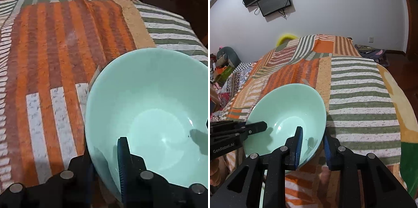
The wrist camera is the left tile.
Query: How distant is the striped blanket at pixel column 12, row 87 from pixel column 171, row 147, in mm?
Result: Best guess: 167 millimetres.
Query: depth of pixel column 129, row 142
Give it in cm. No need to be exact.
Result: Depth: 14 centimetres.
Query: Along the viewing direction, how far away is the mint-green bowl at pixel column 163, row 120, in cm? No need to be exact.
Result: Somewhere near 16 centimetres.
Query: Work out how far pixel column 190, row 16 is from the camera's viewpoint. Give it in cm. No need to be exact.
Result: That's 163 centimetres.
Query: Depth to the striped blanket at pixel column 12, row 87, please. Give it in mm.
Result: I'd estimate 151 millimetres.
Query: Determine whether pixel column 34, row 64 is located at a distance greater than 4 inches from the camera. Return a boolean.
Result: true
